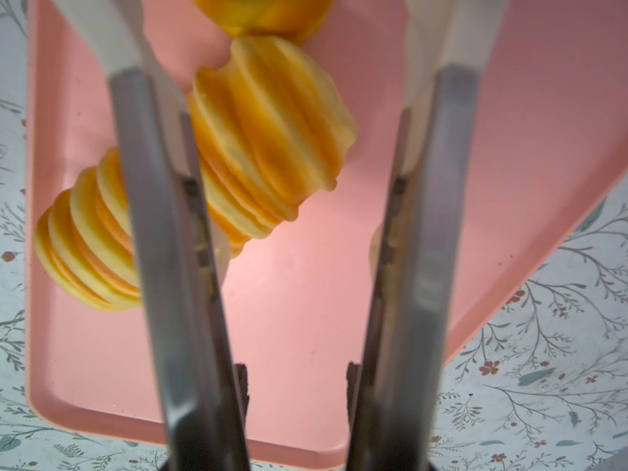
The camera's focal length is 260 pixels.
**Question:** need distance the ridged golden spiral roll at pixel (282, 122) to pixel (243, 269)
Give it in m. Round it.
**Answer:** 0.09 m

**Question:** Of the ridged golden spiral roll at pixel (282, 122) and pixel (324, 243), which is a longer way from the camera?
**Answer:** pixel (324, 243)

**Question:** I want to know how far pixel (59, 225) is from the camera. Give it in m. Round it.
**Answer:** 0.10 m

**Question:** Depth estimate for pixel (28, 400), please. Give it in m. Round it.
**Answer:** 0.17 m

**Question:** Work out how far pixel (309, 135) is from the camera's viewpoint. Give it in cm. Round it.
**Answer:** 9 cm

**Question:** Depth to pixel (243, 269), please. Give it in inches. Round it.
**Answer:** 6 in

